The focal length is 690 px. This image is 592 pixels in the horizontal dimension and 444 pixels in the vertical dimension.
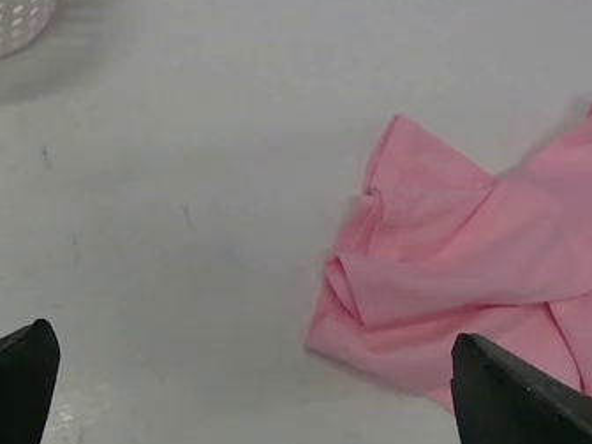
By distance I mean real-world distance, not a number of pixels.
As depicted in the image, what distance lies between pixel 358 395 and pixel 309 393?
0.095 ft

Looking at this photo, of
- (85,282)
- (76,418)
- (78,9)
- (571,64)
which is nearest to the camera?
(76,418)

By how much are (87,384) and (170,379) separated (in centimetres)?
4.3

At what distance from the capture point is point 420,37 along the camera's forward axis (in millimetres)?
492

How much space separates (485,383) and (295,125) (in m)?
0.329

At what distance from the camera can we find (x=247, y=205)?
412 millimetres

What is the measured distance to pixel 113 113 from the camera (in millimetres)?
412

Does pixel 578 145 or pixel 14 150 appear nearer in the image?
pixel 14 150

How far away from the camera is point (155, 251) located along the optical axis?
388mm

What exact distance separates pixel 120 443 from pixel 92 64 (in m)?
0.225

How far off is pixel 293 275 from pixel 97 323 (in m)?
0.114

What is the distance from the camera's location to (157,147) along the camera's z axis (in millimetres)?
411

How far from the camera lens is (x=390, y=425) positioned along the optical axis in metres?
0.385

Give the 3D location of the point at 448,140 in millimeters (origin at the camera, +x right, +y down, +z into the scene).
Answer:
(101, -54, 466)

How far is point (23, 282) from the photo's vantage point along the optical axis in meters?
0.363

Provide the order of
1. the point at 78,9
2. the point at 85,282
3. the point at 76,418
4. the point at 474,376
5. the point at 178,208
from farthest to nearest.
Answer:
the point at 78,9
the point at 178,208
the point at 85,282
the point at 76,418
the point at 474,376

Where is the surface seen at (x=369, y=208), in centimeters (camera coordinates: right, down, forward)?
(4.3, -0.7, 41.5)

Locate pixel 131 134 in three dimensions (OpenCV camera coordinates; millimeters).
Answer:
(-98, -51, 410)

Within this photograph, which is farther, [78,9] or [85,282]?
[78,9]

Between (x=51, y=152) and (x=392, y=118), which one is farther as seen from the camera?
(x=392, y=118)

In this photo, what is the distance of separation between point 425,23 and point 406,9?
17 mm

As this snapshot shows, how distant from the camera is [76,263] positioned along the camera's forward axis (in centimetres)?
37.4

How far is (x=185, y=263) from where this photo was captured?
390 millimetres
